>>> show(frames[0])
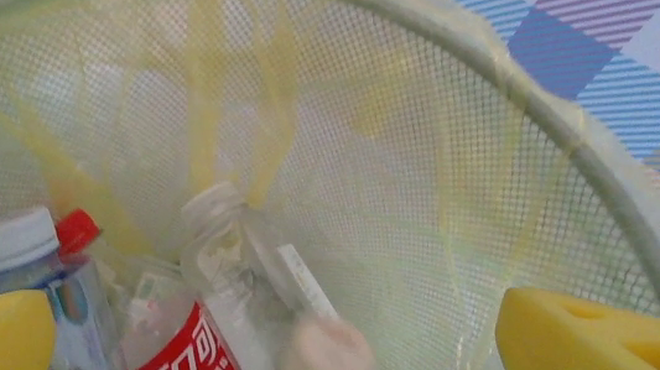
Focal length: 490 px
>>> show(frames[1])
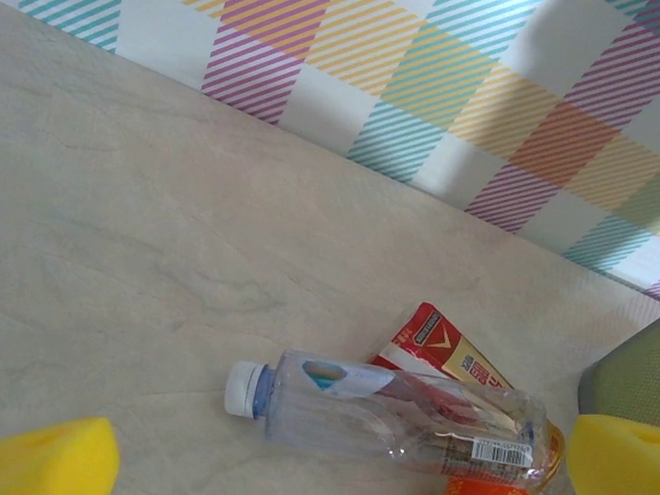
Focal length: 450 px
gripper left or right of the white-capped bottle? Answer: left
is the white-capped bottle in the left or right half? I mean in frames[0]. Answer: left
